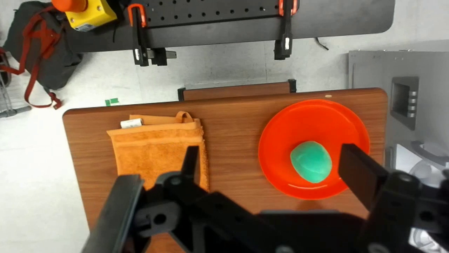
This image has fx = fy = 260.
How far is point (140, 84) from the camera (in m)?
1.305
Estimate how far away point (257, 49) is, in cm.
118.7
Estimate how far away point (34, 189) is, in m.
1.591
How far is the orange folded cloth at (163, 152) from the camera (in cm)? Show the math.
Real size: about 18.2 cm
Edges: (114, 156), (206, 149)
Size in pixels = sqrt((206 - 114)^2 + (156 - 149)^2) = 92 px
Distance = focal length * real size / size in pixels = 260 * 18.2 / 92 = 51.4 cm
